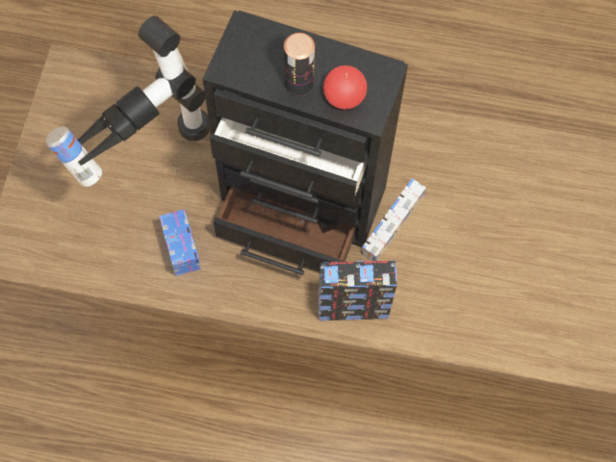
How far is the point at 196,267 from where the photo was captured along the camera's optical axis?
239.0 cm

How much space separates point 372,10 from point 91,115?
1.42m

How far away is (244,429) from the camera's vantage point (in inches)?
122.56

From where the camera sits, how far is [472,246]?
7.993 ft

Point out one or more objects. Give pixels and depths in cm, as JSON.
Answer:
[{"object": "can", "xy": [72, 156], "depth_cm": 215.6}]

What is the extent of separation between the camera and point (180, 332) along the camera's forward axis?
3.22 metres

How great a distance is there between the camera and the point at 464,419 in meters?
3.13

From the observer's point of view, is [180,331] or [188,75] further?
[180,331]

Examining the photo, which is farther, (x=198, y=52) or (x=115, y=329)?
(x=198, y=52)

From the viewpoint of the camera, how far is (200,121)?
98.29 inches

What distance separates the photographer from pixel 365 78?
1976mm

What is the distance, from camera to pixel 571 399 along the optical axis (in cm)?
315.6

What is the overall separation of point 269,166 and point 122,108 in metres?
0.34

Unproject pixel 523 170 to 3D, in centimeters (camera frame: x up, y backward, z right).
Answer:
(14.1, -251.1, 50.4)

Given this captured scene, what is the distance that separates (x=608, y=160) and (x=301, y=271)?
0.79m

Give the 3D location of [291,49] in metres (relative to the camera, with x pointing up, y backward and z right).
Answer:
(0.312, -1.842, -0.029)

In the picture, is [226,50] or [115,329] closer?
[226,50]

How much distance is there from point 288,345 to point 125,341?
48.8 centimetres
